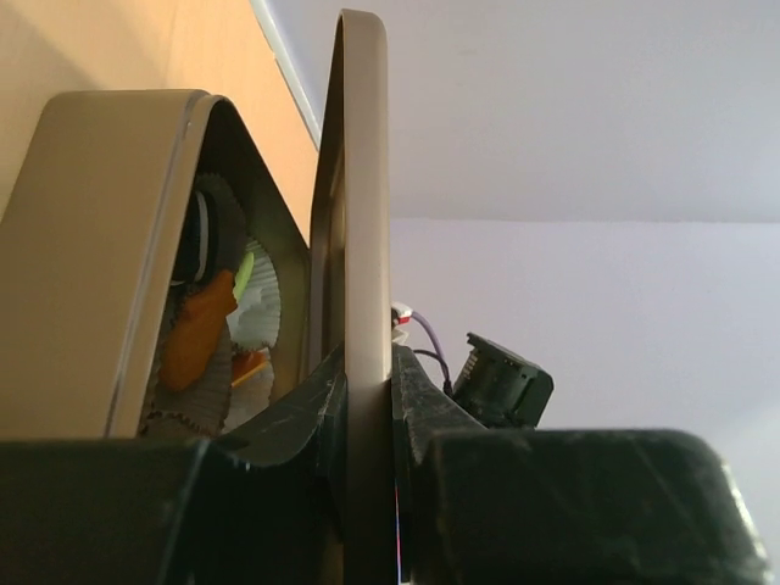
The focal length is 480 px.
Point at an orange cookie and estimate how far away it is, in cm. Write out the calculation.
Location: (196, 335)
Endpoints: (170, 388), (226, 270)
Apparent size = sqrt((226 - 170)^2 + (388 - 270)^2) = 131 px
Real size ≈ 6.7 cm
Distance from the camera = focal length * real size / apparent size = 480 * 6.7 / 131 = 24.5 cm
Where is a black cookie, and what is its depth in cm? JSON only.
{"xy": [191, 244], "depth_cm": 22.4}
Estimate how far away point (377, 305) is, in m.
0.115
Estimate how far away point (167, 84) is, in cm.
25.1
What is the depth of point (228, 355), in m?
0.266
